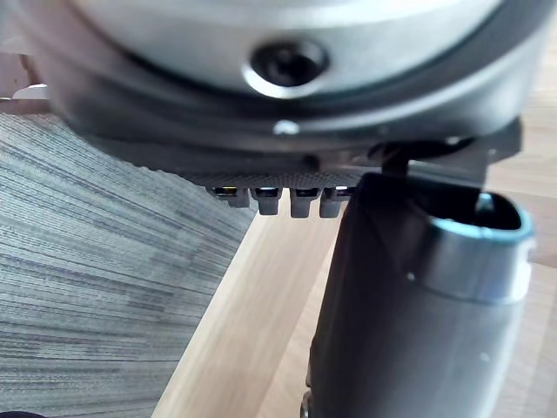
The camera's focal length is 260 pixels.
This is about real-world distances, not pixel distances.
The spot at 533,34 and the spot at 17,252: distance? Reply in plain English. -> The direct distance between the spot at 533,34 and the spot at 17,252 works out to 61.8 cm.
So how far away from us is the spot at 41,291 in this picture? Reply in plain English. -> The z-distance from the camera to the spot at 41,291 is 45.7 cm.
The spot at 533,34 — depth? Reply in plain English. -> The distance between the lens and the spot at 533,34 is 4.0 cm.
